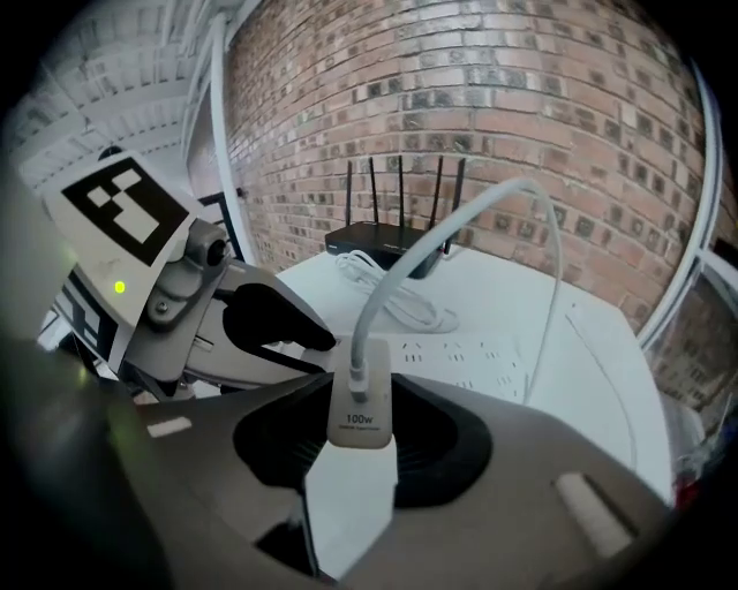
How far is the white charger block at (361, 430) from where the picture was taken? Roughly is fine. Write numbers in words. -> Seventy-one millimetres.
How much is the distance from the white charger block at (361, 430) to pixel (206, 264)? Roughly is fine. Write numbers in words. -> One hundred twenty-seven millimetres.
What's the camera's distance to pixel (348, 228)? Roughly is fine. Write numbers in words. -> Four hundred thirty-four millimetres.
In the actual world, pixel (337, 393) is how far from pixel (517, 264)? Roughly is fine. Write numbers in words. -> Five hundred six millimetres.
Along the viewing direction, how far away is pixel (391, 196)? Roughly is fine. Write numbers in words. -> Five hundred six millimetres.
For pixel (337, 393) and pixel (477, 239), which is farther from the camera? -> Pixel (477, 239).
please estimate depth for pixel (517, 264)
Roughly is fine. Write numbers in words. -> Three hundred sixty-seven millimetres.
